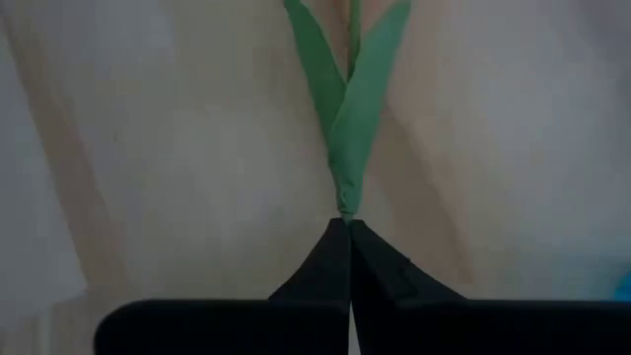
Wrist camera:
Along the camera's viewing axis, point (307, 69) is 0.13 meters out.
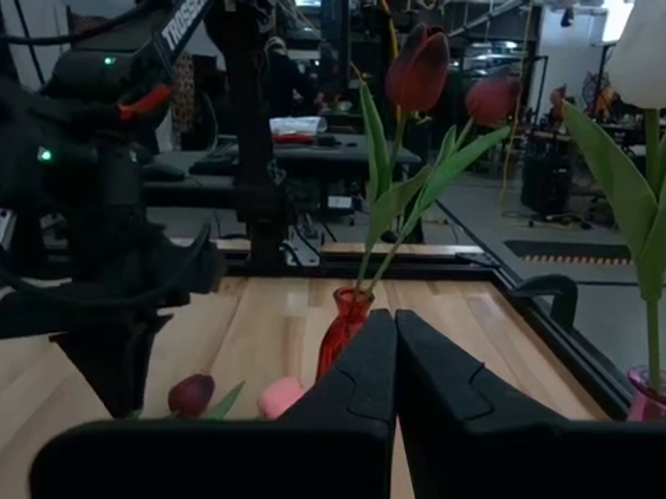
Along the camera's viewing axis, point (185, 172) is 1.08 meters out.
